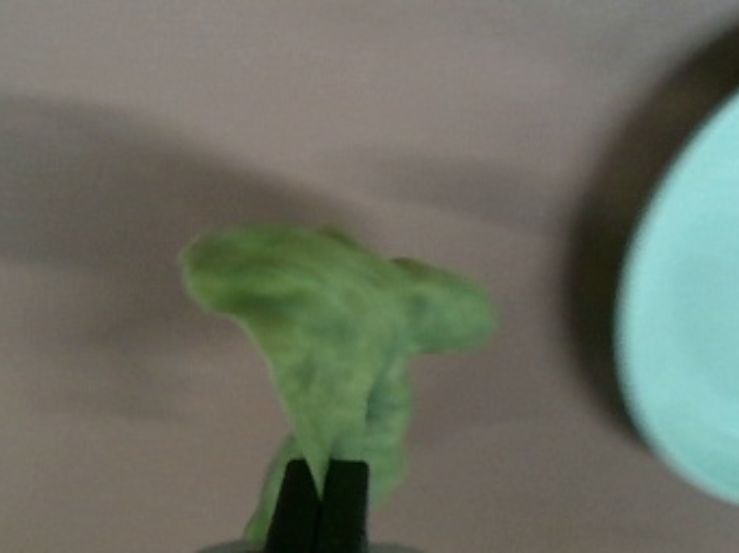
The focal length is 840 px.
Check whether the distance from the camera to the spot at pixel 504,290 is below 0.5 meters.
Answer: Yes.
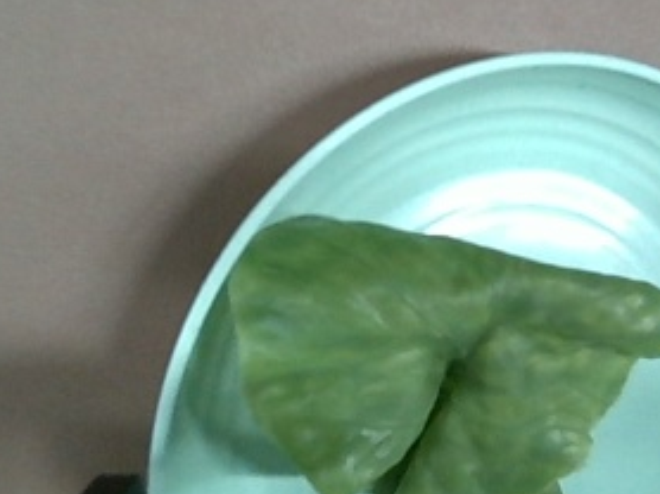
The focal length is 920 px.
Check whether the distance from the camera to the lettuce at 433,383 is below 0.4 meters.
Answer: Yes.
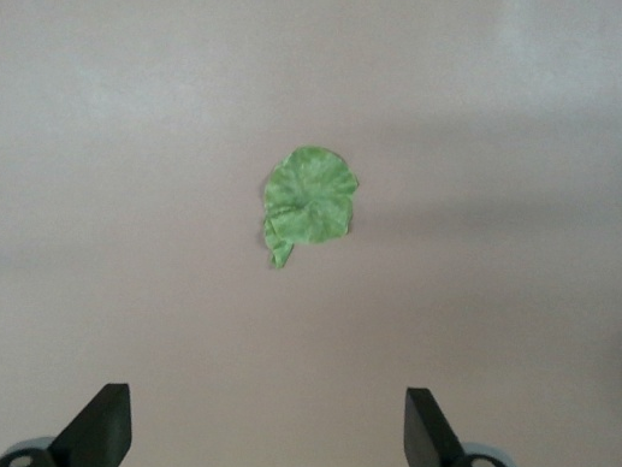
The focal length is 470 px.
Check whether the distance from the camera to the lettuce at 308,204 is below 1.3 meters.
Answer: Yes.
